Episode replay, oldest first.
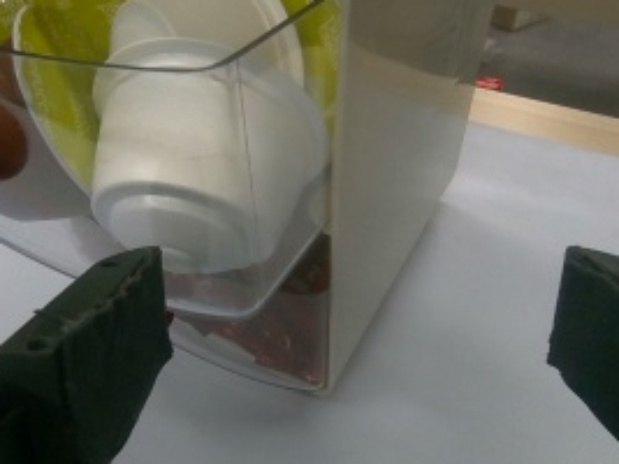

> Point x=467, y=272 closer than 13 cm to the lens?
No.
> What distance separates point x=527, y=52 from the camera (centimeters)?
191.6 cm.
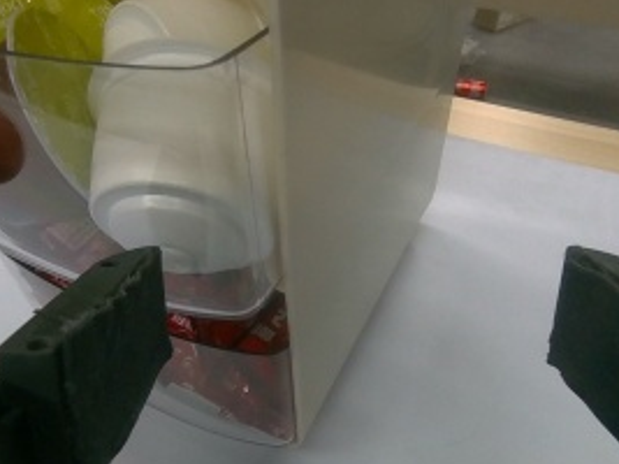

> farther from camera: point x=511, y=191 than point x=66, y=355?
Yes.
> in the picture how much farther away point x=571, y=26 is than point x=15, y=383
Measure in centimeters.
203.3 cm.
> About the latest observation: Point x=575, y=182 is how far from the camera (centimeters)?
31.0 cm.
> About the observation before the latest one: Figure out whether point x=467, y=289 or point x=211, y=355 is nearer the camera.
Point x=211, y=355.
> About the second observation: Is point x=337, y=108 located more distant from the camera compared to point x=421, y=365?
No.
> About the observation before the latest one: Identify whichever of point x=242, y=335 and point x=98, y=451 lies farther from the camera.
Point x=242, y=335.
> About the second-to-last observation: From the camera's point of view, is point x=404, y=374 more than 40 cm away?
No.
